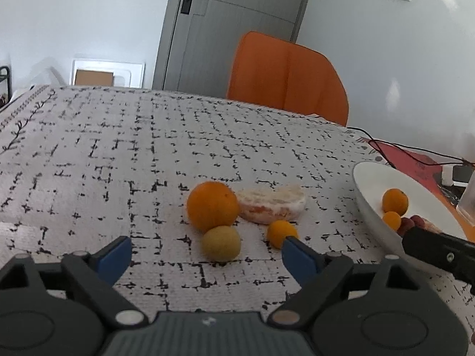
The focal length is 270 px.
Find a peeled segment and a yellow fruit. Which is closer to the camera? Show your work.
Peeled segment: pixel (271, 204), depth ~ 22.7 cm
Yellow fruit: pixel (222, 243), depth ~ 17.5 cm
Comparison: 17.5 < 22.7
Answer: yellow fruit
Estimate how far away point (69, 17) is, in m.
1.224
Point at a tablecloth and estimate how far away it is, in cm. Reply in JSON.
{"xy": [103, 166], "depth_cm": 24.0}
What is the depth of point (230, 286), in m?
0.169
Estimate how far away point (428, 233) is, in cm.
11.7
